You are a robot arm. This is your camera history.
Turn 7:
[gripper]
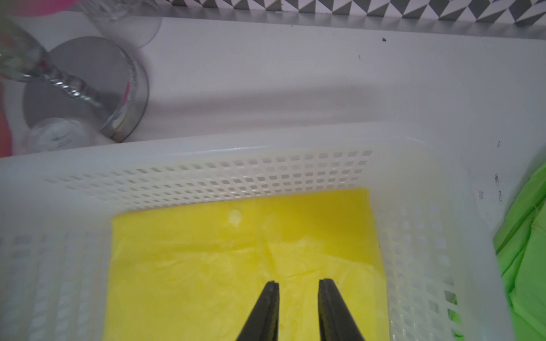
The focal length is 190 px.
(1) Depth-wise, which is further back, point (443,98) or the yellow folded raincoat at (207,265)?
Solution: point (443,98)
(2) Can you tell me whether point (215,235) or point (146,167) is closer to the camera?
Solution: point (146,167)
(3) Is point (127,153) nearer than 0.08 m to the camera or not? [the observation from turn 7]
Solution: no
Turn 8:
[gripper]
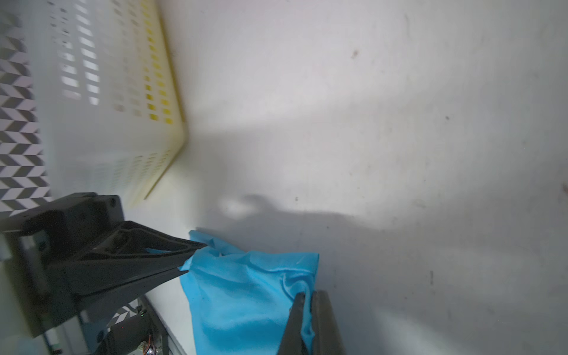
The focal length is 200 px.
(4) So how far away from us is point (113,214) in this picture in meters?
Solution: approx. 0.172 m
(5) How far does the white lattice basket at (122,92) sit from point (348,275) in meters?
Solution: approx. 0.223 m
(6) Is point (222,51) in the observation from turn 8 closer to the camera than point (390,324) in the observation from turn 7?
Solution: yes
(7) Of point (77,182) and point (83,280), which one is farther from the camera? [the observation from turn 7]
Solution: point (83,280)
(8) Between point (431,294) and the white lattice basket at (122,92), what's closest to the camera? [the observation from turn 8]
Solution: point (431,294)
